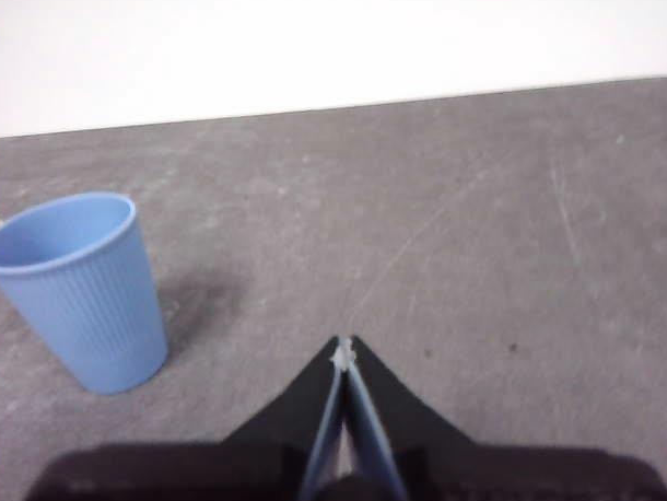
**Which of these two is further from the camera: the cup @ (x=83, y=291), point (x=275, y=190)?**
point (x=275, y=190)

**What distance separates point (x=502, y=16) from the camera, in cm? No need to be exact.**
65 cm

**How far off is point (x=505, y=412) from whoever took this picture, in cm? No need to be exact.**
26 cm

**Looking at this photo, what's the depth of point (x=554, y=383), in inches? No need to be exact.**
11 in

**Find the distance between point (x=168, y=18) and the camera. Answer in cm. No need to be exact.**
68 cm

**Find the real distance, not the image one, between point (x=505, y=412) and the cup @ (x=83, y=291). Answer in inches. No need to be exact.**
9 in

